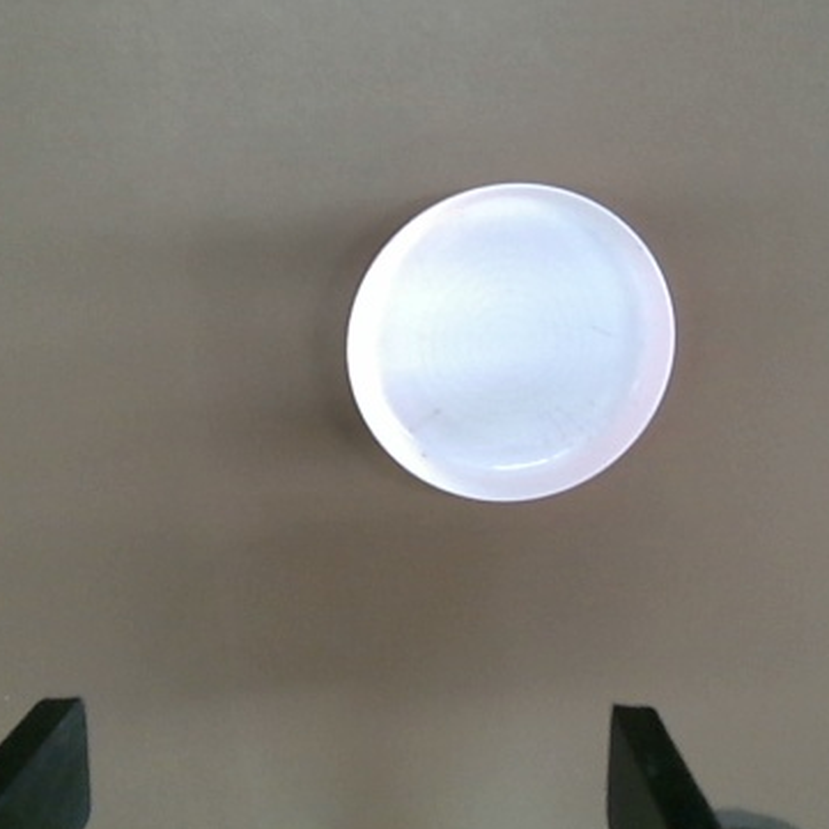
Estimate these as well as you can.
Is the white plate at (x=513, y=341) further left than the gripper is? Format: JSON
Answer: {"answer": false}
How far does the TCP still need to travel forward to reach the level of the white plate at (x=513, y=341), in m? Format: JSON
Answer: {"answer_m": 0.360}
